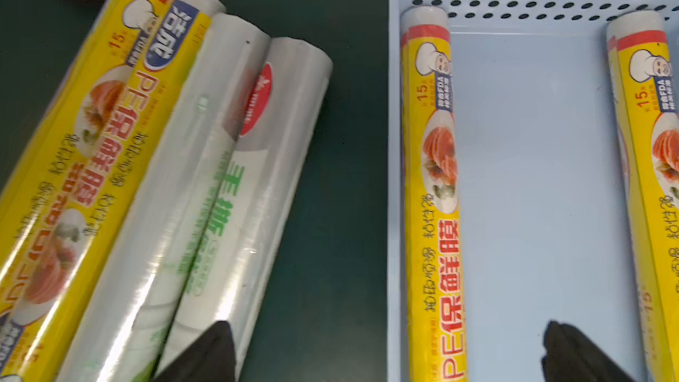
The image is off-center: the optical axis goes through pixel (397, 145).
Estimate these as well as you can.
> With the camera at the origin and axes x right, y up, z forward, what are the coordinates of the slim white cylindrical plastic-wrap roll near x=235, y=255 in cm?
-9.8, -6.8, 22.6
